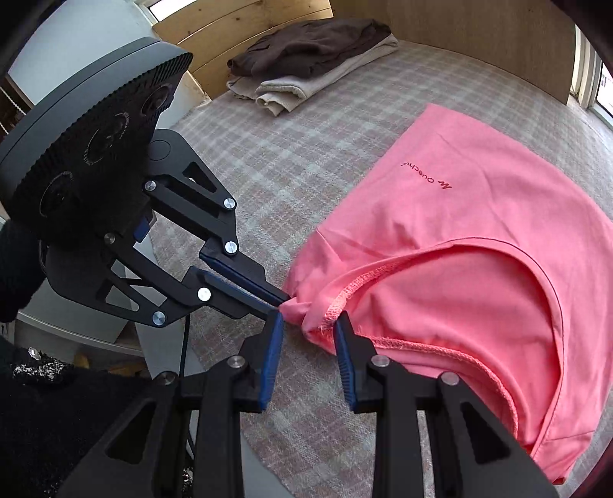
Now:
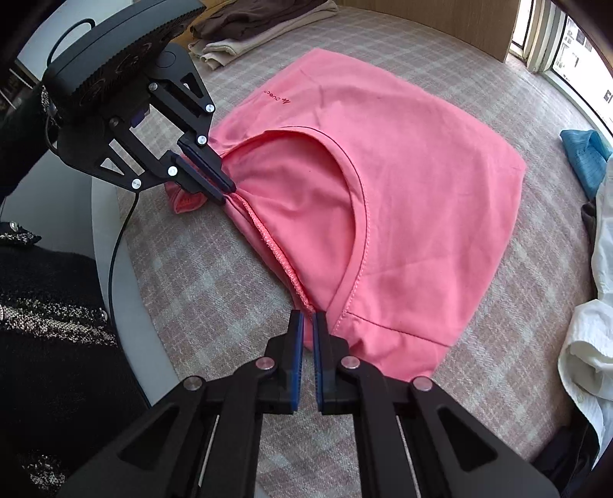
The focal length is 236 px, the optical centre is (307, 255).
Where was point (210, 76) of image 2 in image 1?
[275, 124]
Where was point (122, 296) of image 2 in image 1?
hidden
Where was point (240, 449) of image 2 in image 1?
on the gripper
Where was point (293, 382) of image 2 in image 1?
on the gripper
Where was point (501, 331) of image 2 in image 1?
out of view
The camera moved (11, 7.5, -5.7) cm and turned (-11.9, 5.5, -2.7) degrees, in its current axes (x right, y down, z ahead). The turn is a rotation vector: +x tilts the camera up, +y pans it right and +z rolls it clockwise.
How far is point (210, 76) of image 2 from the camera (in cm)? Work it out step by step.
Same point in image 1: (275, 124)
Lens distortion: too large to triangulate
Estimated depth ≈ 29.5 cm
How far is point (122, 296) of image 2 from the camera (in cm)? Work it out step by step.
Same point in image 1: hidden, so can't triangulate
Estimated depth ≈ 20.7 cm
